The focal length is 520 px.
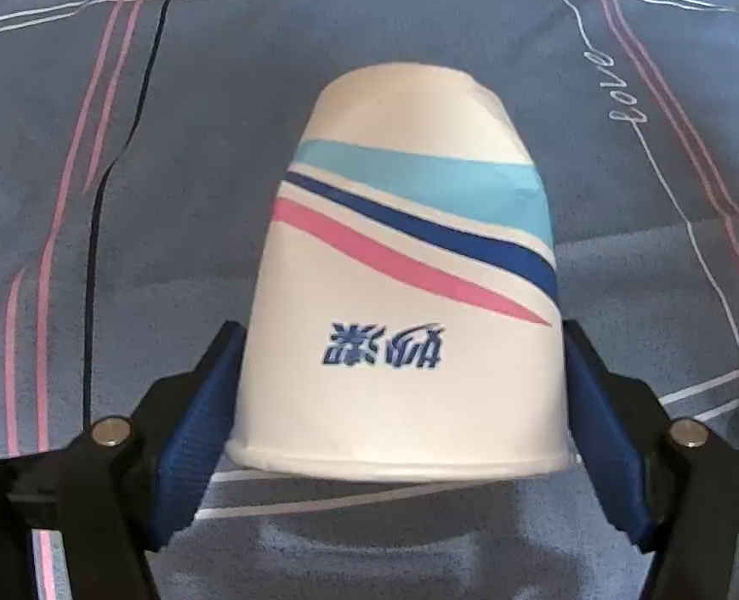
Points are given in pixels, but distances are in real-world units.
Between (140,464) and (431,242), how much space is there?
0.063m

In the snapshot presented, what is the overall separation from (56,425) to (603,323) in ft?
0.744

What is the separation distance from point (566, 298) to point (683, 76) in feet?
0.676

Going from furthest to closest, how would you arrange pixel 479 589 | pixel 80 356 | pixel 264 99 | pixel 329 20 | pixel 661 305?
pixel 329 20 → pixel 264 99 → pixel 661 305 → pixel 80 356 → pixel 479 589

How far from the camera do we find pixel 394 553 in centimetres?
17.0

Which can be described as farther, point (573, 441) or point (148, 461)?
point (573, 441)

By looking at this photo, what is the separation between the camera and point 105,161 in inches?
8.94

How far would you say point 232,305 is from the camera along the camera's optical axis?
0.203 metres

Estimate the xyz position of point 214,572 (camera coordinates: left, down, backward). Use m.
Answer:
(0.055, 0.099, -0.163)

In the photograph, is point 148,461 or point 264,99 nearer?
point 148,461

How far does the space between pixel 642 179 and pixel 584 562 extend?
7.44 inches

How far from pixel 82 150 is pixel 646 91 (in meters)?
0.328

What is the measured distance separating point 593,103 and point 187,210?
0.737ft

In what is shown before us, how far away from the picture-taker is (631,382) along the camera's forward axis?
8.6 centimetres

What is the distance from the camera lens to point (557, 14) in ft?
0.975

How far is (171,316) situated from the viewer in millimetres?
199

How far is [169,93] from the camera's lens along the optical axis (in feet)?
0.811

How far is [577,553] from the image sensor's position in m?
0.170

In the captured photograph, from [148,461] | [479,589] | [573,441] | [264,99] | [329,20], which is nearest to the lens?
[148,461]

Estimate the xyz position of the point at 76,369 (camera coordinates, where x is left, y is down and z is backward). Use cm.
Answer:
(11.7, 3.3, -18.6)

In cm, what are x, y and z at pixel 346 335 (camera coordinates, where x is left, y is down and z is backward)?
(0.4, 0.6, -8.8)

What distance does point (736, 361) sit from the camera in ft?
0.659

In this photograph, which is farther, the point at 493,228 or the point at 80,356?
the point at 80,356
